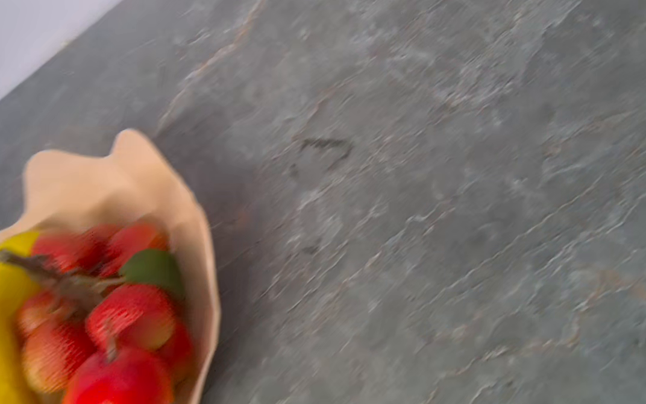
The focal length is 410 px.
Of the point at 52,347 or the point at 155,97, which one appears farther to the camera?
the point at 155,97

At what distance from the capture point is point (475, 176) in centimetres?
23.6

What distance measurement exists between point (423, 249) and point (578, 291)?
0.082 m

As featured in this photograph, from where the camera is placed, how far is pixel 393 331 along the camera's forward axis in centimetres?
23.3

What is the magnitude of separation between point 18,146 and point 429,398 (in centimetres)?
49.2

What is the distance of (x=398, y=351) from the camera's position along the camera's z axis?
0.228 m

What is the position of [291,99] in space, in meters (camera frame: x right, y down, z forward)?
(-0.022, -0.074, 0.316)

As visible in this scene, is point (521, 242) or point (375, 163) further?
point (375, 163)

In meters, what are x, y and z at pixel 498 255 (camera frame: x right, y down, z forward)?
(0.098, 0.028, 0.218)

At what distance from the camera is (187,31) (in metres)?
0.398

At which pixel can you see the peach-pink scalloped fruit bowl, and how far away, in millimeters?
[84, 181], 320 millimeters

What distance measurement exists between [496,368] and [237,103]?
262mm

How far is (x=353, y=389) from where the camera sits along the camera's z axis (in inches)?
9.20

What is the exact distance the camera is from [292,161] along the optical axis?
0.979ft

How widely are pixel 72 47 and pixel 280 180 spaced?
0.345 meters

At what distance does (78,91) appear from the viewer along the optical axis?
1.476 feet

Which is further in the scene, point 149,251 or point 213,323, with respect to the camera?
point 149,251

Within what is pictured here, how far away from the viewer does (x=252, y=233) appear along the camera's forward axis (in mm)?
296
